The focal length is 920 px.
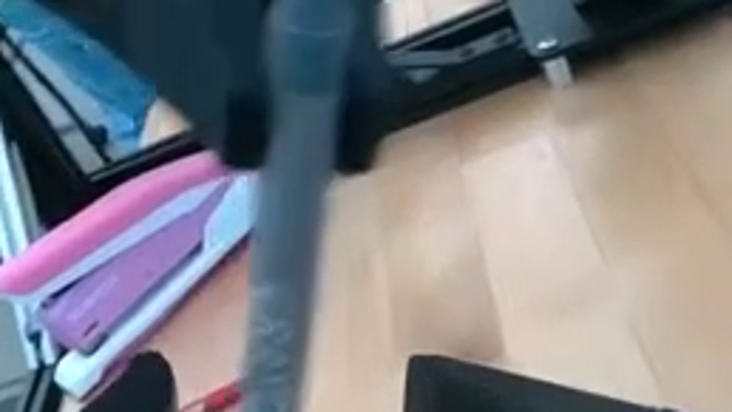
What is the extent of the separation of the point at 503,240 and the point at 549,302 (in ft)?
0.166

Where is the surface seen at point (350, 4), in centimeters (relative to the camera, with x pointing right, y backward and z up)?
(-0.2, -9.0, 1.9)

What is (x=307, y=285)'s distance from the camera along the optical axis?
0.100m

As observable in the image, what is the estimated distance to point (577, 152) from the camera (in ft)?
1.537

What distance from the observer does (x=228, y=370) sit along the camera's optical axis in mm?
442

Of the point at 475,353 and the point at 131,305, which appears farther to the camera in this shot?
the point at 131,305

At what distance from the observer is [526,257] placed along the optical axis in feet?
1.390

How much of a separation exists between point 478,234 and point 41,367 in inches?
10.16

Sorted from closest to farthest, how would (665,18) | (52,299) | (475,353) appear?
1. (475,353)
2. (52,299)
3. (665,18)

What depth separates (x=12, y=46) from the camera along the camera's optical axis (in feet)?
1.758

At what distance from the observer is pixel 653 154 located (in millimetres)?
443

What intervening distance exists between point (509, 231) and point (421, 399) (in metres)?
0.339

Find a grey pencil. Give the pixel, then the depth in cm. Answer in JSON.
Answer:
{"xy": [282, 234], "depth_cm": 9.5}

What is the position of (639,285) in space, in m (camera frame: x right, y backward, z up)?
(0.107, -0.383, -0.032)

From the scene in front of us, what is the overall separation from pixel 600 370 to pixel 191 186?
0.241 m

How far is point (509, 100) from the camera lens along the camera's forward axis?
20.88 inches

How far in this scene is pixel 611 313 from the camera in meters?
0.377

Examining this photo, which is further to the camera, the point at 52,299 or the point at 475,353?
the point at 52,299
